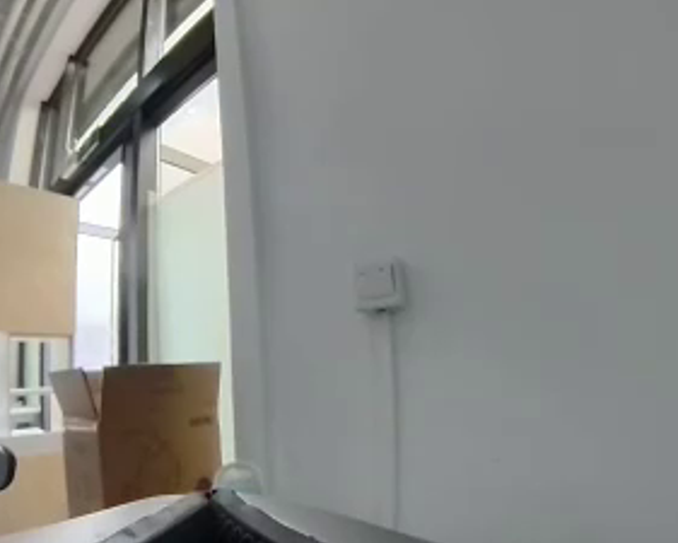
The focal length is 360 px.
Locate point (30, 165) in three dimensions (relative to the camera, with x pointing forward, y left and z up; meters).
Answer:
(3.082, 3.323, 1.359)

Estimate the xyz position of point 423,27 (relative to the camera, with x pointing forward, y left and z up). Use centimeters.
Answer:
(70.0, -19.1, 47.7)

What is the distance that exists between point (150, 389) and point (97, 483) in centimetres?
24.0

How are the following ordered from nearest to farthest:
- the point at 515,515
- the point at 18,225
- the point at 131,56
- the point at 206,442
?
the point at 515,515, the point at 206,442, the point at 18,225, the point at 131,56

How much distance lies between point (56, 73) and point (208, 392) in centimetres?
437.5

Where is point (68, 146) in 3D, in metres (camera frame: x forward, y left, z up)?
(2.583, 2.278, 1.223)

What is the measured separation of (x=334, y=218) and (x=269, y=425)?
17.96 inches

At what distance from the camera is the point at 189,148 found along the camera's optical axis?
1.722 m

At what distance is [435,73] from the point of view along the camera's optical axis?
0.678 metres

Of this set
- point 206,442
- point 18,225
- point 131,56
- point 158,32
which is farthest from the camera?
point 131,56

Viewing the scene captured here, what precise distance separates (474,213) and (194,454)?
2.589 ft

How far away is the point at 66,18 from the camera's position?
2.555 metres

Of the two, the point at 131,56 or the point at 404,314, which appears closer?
the point at 404,314

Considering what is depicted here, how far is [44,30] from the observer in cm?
259.0

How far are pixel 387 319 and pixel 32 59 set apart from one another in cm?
463.1

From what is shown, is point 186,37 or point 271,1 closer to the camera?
point 271,1

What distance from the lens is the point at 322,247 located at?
0.748 metres

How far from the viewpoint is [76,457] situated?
2.001ft

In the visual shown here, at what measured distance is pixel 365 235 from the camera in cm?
70.7

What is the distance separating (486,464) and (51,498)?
4.905ft

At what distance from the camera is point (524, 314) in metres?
0.553

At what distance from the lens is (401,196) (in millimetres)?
683

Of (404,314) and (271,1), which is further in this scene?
(271,1)
